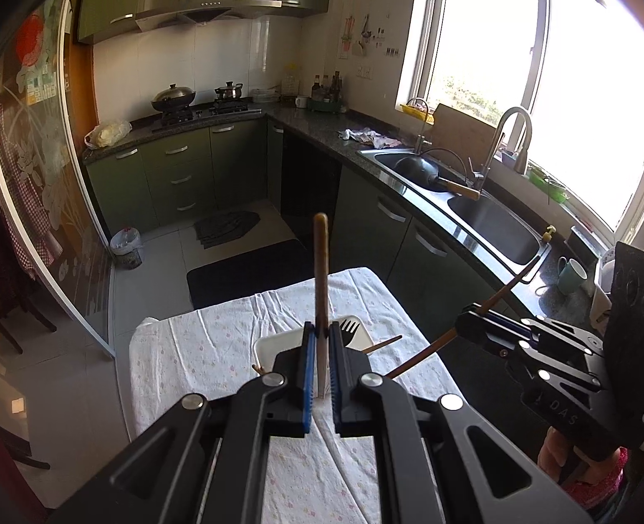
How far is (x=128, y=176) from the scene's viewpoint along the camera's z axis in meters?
1.238

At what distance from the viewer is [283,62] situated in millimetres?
1707

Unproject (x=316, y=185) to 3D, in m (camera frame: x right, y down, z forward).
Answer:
(-0.027, -0.385, 1.252)

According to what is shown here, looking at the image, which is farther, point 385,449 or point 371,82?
point 371,82

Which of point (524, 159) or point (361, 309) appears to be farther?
point (524, 159)

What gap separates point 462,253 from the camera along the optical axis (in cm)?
62.7

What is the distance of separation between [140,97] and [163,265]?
1.337 meters

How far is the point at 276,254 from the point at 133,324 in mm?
1010

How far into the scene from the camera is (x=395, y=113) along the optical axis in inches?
51.61

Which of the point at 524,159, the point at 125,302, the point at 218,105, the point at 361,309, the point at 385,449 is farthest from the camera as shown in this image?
the point at 218,105

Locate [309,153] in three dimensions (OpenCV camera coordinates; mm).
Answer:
(-59, -540, 1195)

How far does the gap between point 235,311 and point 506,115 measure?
109.3 centimetres

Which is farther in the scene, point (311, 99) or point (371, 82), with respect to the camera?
point (311, 99)

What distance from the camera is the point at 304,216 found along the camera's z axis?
1.484m

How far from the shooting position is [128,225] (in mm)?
1447

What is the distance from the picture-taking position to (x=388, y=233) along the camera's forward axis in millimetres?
897

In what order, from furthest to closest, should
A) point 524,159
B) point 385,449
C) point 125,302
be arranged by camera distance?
point 125,302, point 524,159, point 385,449

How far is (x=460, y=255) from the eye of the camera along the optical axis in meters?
0.637

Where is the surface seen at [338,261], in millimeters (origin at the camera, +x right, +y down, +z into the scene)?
(84, -1, 1289)

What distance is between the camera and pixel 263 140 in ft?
5.326

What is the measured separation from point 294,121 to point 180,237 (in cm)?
114.7

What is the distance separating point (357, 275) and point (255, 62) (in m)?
2.057

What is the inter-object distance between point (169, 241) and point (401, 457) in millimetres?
1985
